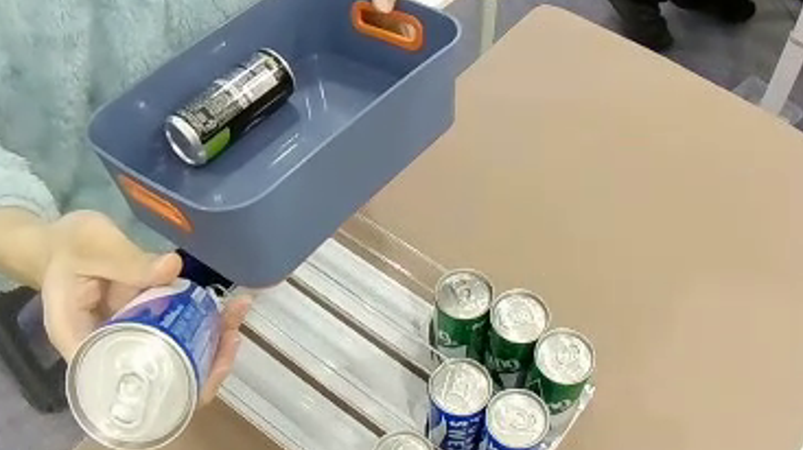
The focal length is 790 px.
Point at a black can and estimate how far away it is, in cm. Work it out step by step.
Location: (202, 129)
Endpoints: (173, 150), (287, 65)
Apparent size = sqrt((287 - 173)^2 + (150 - 65)^2) = 142 px
Physical size: about 12.5 cm
Depth = focal length * physical size / apparent size = 790 * 12.5 / 142 = 69.5 cm
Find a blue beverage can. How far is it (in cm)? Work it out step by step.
Location: (460, 383)
Endpoints: (430, 410), (485, 413)
Apparent size = sqrt((485 - 430)^2 + (413 - 410)^2) = 55 px
Physical size: about 4.4 cm
Depth = focal length * physical size / apparent size = 790 * 4.4 / 55 = 63.2 cm
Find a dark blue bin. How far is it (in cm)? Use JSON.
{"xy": [401, 97], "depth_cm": 60.1}
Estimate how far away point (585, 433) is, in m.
0.76
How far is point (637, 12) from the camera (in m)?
2.36
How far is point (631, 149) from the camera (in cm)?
96.1
